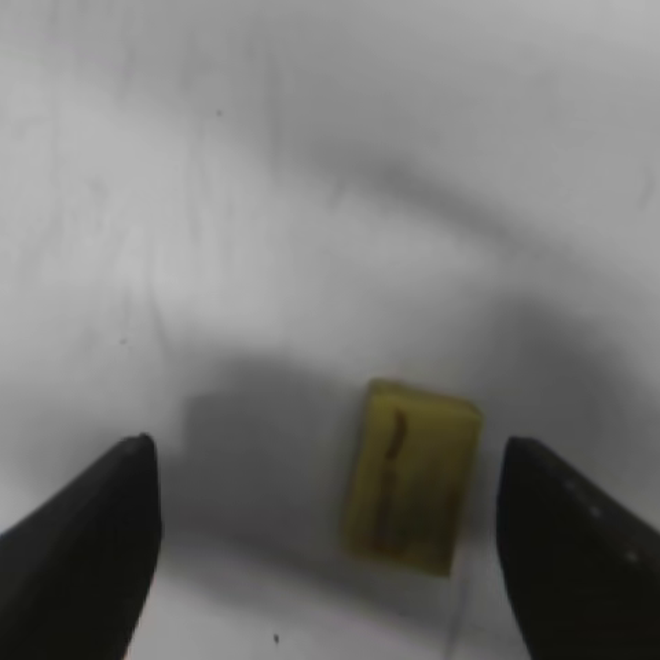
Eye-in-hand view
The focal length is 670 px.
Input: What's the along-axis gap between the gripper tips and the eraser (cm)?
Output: 0.8
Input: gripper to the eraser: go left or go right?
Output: right
